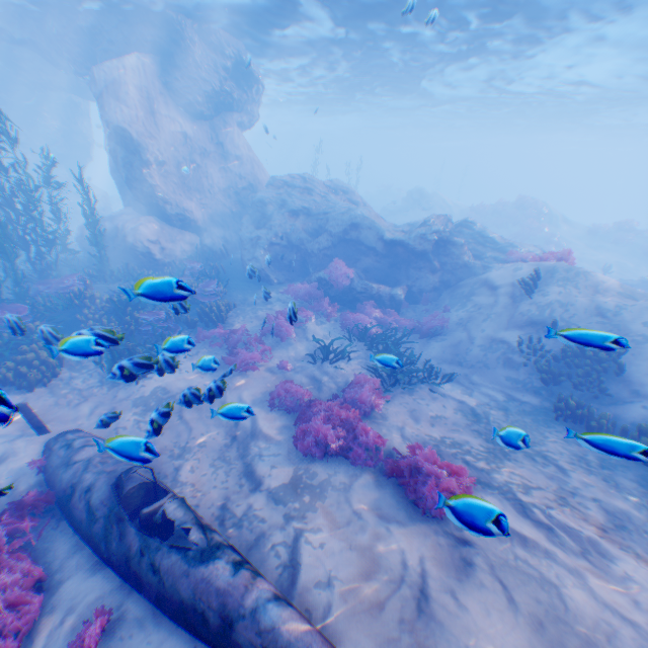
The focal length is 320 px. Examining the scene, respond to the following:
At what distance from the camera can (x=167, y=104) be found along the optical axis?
17.3m

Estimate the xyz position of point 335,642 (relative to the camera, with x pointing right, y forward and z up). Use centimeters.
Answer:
(13, 370, -363)

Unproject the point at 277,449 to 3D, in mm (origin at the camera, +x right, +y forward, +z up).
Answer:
(-1074, 7551, -2914)

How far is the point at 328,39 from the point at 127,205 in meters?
15.4

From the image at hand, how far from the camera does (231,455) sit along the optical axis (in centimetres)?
748

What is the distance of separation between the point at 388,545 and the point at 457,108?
43414 mm

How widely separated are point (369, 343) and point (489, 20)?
1652 cm

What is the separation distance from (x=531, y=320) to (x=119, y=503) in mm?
12421

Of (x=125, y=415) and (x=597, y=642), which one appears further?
(x=125, y=415)

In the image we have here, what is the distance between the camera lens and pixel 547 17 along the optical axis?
14.7 m

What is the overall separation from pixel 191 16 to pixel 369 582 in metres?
24.1

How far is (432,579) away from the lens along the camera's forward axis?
4.26m

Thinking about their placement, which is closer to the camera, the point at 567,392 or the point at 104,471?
the point at 104,471

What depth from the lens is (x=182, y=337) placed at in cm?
487

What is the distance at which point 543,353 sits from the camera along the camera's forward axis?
1010 cm

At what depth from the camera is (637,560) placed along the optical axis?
186 inches

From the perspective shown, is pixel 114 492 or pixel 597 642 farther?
pixel 114 492

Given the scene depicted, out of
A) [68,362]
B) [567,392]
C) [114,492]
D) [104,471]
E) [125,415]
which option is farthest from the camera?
[68,362]

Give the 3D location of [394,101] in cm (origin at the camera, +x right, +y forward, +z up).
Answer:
(740, 3409, 2339)

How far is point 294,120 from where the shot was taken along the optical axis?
173ft

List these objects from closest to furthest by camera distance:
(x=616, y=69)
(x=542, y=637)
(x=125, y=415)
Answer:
1. (x=542, y=637)
2. (x=125, y=415)
3. (x=616, y=69)

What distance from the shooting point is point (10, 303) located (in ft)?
35.8

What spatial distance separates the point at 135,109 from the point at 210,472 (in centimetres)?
1733
